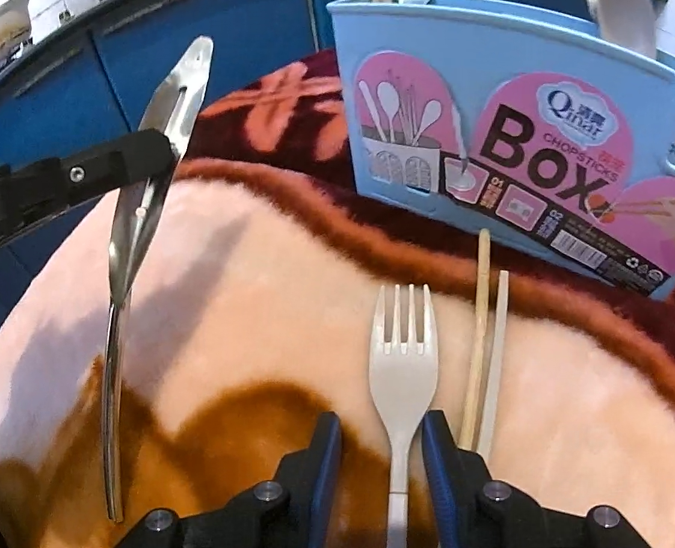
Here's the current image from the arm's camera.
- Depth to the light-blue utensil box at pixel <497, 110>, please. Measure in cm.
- 12.1cm
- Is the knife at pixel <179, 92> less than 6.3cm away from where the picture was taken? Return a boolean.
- false
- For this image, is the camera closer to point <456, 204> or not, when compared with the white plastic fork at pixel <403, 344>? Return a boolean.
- false
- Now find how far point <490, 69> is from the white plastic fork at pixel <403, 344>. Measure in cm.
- 10.8cm
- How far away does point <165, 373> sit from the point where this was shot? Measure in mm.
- 147mm
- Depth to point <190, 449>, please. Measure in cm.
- 12.3cm
